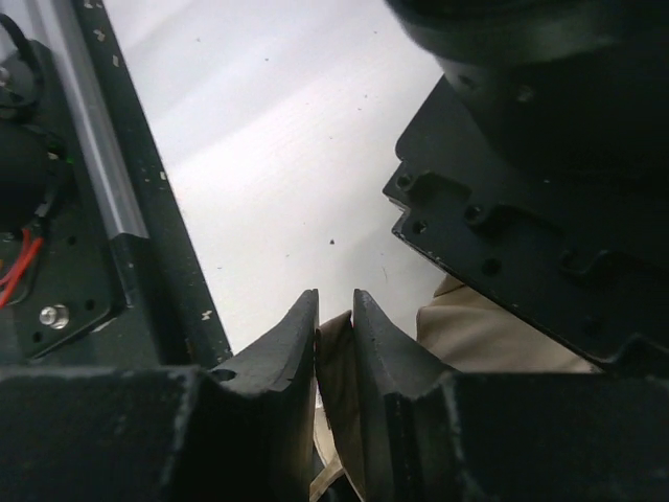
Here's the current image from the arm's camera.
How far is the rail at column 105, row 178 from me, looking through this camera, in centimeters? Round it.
25 centimeters
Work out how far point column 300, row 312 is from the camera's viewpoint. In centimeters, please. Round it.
12 centimeters
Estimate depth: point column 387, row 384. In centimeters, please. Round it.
7 centimeters
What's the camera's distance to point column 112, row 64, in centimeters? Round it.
28 centimeters
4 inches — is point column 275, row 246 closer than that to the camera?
no
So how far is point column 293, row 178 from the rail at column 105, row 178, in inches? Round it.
5 inches
